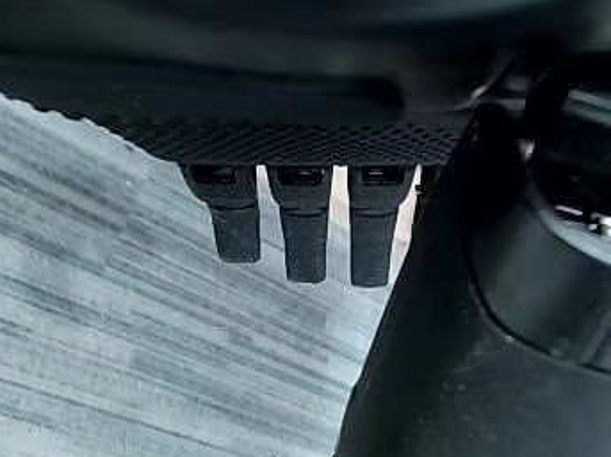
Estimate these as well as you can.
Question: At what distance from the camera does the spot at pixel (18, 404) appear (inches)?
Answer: 22.5 inches

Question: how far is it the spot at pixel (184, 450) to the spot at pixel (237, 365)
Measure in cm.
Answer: 11.4 centimeters

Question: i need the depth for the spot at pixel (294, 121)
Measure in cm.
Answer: 7.0 centimeters

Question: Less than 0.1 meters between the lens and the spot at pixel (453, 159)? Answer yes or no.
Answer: yes

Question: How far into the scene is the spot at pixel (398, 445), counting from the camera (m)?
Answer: 0.060 meters

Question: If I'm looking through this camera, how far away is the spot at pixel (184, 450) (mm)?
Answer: 637 millimeters

